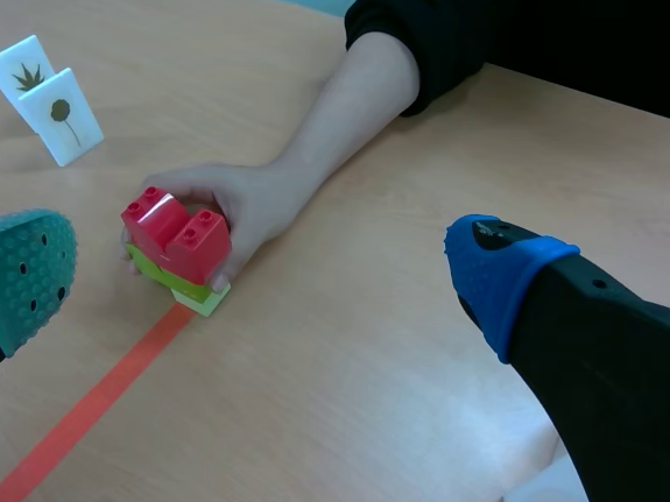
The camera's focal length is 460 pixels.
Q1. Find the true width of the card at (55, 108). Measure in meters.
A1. About 0.06 meters.

